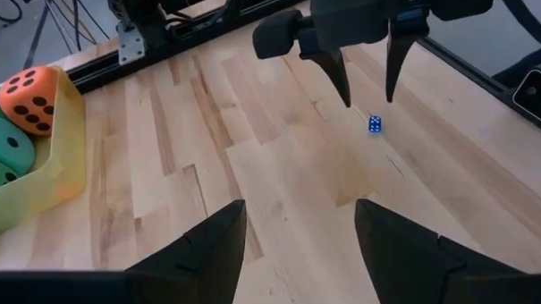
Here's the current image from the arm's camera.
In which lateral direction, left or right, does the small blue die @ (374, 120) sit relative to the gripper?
Right.
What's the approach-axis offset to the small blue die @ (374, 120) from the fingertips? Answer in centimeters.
24 cm.
